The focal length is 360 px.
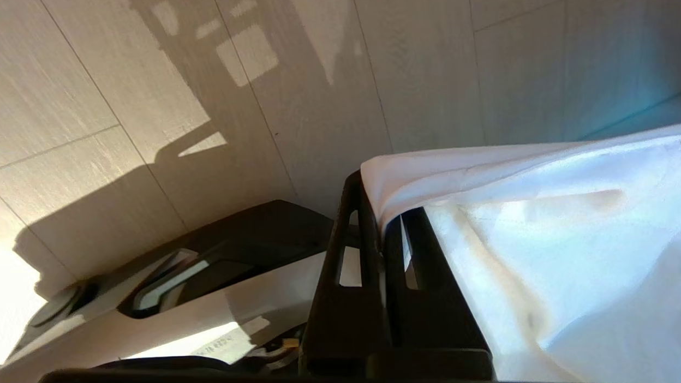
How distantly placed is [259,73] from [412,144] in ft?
1.07

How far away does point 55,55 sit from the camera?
20.14 inches

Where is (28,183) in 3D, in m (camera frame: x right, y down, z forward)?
(-0.499, -0.013, 0.563)

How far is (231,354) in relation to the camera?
0.45 meters

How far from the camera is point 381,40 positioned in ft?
2.03

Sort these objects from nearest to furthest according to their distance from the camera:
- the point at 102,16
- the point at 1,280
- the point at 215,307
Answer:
the point at 215,307, the point at 102,16, the point at 1,280

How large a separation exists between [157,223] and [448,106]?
1.980 feet

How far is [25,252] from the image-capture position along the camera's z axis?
60.1 centimetres

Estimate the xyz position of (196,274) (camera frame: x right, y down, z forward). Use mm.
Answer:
(-187, 109, 460)

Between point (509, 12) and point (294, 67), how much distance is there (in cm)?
41.2

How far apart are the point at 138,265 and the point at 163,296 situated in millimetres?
189

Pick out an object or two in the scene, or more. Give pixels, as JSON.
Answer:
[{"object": "duvet", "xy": [566, 256]}]

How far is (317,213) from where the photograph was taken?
663mm

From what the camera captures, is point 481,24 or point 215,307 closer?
point 215,307

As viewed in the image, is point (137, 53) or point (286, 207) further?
point (286, 207)

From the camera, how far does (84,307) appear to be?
1.694 ft

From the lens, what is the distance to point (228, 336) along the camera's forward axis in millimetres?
440

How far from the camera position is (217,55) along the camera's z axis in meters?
0.57
